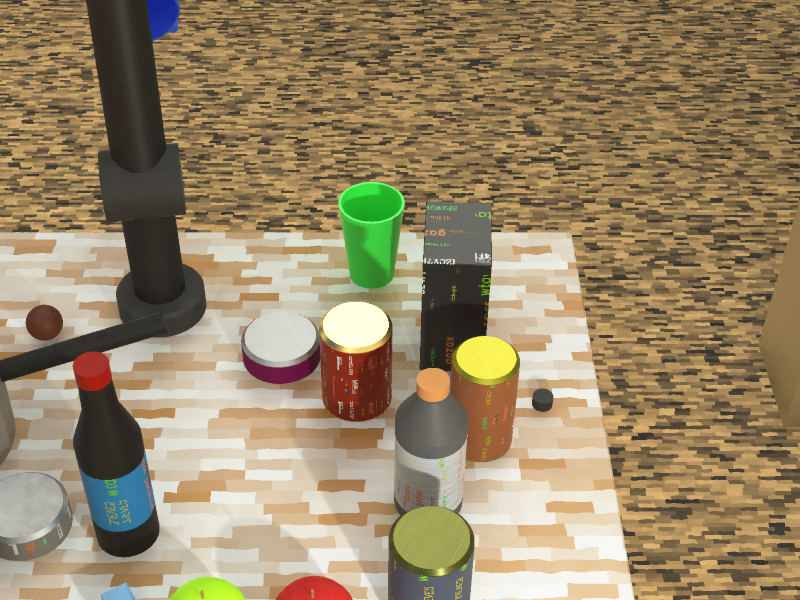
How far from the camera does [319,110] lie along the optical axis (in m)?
3.26

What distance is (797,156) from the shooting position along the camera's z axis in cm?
313.7

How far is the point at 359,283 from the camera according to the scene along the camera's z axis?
4.842ft

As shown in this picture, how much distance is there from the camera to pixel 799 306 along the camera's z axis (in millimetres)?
2387

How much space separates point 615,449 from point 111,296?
126.5 centimetres

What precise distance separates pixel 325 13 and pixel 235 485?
2556 mm

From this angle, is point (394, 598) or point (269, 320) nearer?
point (394, 598)

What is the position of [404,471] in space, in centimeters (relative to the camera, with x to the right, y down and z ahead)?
(0.4, 16.0, 118.6)

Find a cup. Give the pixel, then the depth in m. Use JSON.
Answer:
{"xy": [371, 238], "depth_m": 1.413}

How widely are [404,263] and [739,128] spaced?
1955 millimetres

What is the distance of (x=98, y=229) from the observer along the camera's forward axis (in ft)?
9.53

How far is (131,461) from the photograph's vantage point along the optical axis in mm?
1119

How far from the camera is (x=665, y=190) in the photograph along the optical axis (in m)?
3.03

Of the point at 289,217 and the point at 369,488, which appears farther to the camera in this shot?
the point at 289,217

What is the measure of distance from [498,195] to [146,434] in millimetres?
1814

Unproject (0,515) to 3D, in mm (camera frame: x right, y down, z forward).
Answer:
(-375, 202, 1189)

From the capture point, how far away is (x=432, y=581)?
3.496ft

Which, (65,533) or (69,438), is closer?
(65,533)
